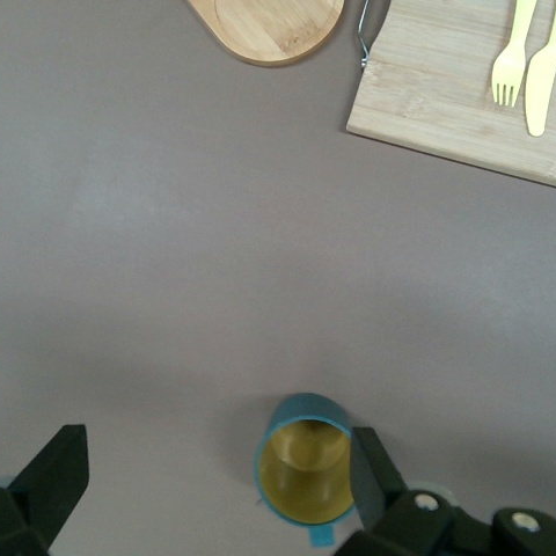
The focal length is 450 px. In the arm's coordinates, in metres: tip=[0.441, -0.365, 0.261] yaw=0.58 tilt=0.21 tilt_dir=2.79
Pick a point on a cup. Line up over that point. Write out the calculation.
Cup: pixel (301, 463)
Going straight down, the gripper lands at: (272, 369)
Offset right in the picture ≈ 0.025 m
Offset up in the picture ≈ -0.088 m
Picture right, in the arm's axes = (cos(yaw), sin(yaw)) = (cos(0.58), sin(0.58)) = (0.836, 0.548)
Picture up, in the arm's axes = (-sin(yaw), cos(yaw)) = (-0.548, 0.836)
Move = offset right × picture right + offset up × picture up = 0.025 × (0.836, 0.548) + (-0.088) × (-0.548, 0.836) = (0.069, -0.060) m
Goal = tip + move = (0.441, -0.365) + (0.069, -0.060) = (0.510, -0.425) m
Distance to move = √(0.069² + (-0.060)²) = 0.091 m
Lined up already (within 0.02 m)? 0.091 ≥ 0.02, so no
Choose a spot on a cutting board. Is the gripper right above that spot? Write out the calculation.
Cutting board: pixel (424, 97)
Going straight down, the gripper lands at: (272, 369)
Offset right in the picture ≈ 0.146 m
Offset up in the picture ≈ 0.247 m
Picture right, in the arm's axes = (cos(yaw), sin(yaw)) = (cos(0.58), sin(0.58)) = (0.836, 0.548)
Picture up, in the arm's axes = (-sin(yaw), cos(yaw)) = (-0.548, 0.836)
Move = offset right × picture right + offset up × picture up = 0.146 × (0.836, 0.548) + 0.247 × (-0.548, 0.836) = (-0.013, 0.286) m
Goal = tip + move = (0.441, -0.365) + (-0.013, 0.286) = (0.428, -0.079) m
Distance to move = √((-0.013)² + 0.286²) = 0.286 m
Lined up (within 0.02 m)? 0.286 ≥ 0.02, so no
